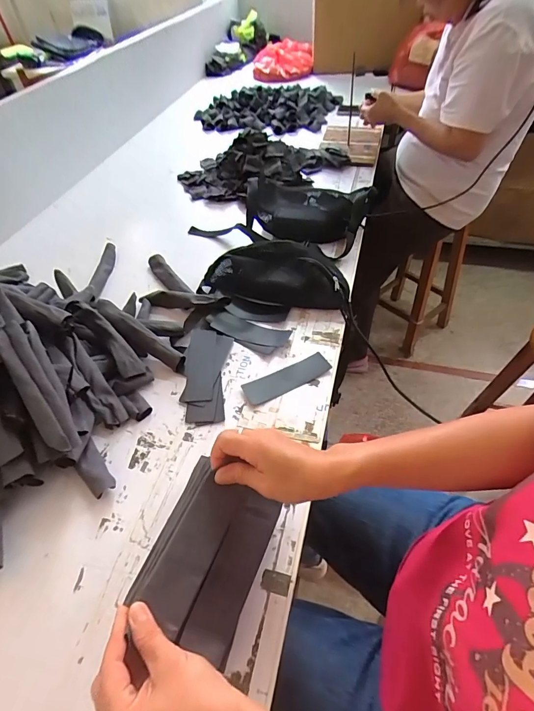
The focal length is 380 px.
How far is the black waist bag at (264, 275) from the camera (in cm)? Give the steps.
Endpoints: (205, 273), (350, 291)
Real size ≈ 28.4 cm
Size in the image = √((350 - 205)² + (291 - 273)²) = 146 px
Distance = focal length × real size / size in the image = 380 × 28.4 / 146 = 73.9 cm
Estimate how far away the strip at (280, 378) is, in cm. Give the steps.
Endpoints: (244, 398), (328, 362)
Real size ≈ 14.9 cm
Size in the image = √((328 - 244)² + (398 - 362)²) = 91 px
Distance = focal length × real size / size in the image = 380 × 14.9 / 91 = 62.2 cm
